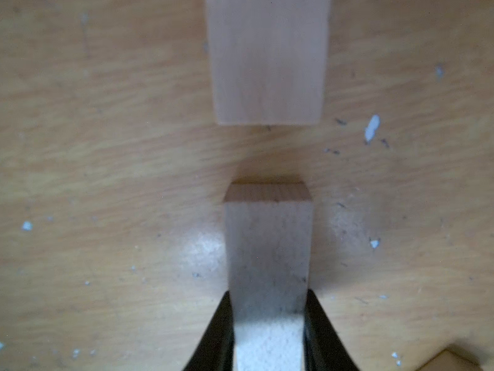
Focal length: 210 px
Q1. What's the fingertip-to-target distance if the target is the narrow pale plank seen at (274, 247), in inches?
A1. 1.6

